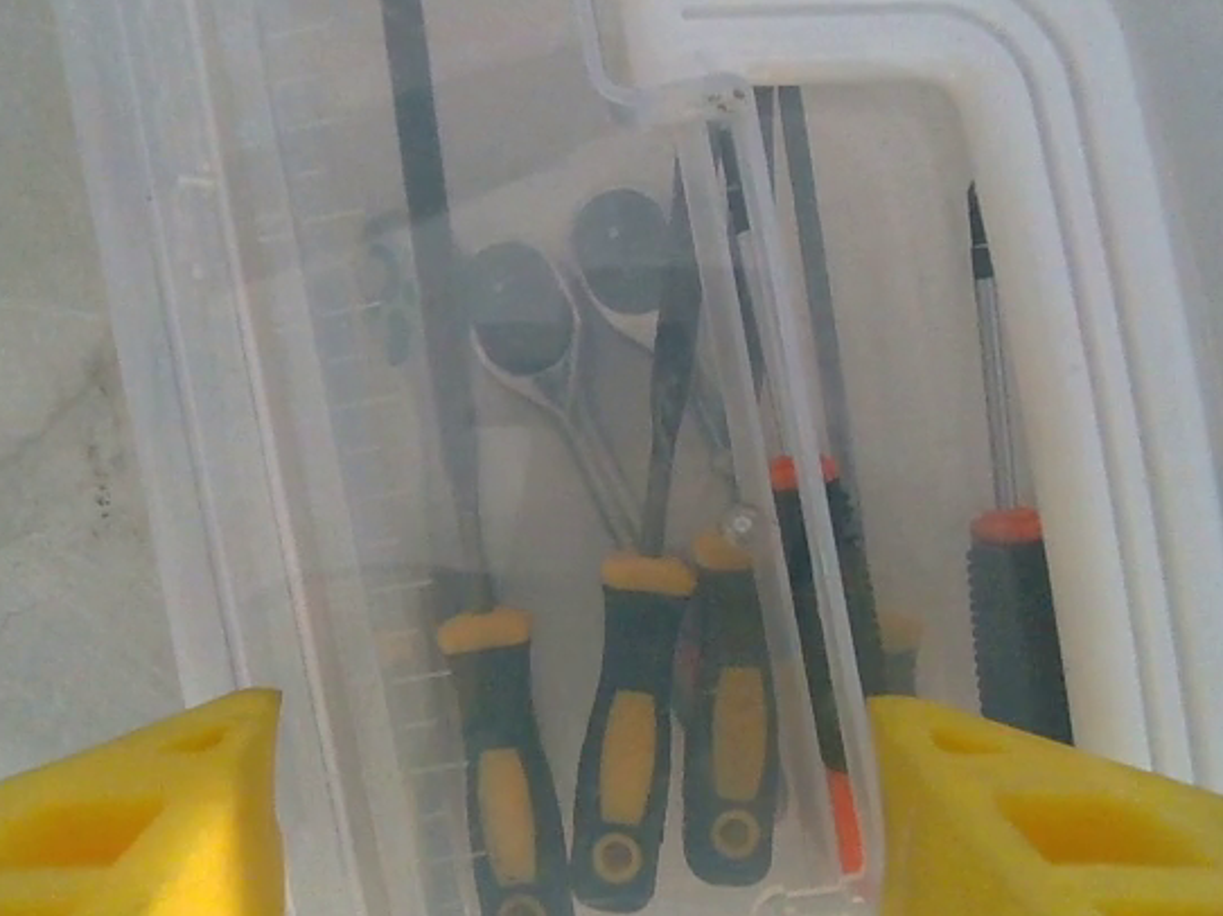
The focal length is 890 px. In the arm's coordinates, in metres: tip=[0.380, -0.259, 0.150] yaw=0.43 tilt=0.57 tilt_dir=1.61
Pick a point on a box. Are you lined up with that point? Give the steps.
Box: pixel (199, 321)
Spot straight below the gripper: (448, 590)
Error right in the picture ≈ -0.060 m
Error up in the picture ≈ 0.066 m
Picture right, in the arm's axes = (cos(yaw), sin(yaw)) = (cos(0.43), sin(0.43)) = (0.909, 0.417)
Picture up, in the arm's axes = (-sin(yaw), cos(yaw)) = (-0.417, 0.909)
Move = error right × picture right + error up × picture up = -0.060 × (0.909, 0.417) + 0.066 × (-0.417, 0.909) = (-0.082, 0.035) m
Target = tip + move = (0.380, -0.259) + (-0.082, 0.035) = (0.298, -0.224) m
Length of the move = √((-0.082)² + 0.035²) = 0.089 m
Lined up (within 0.02 m)? 0.089 ≥ 0.02, so no
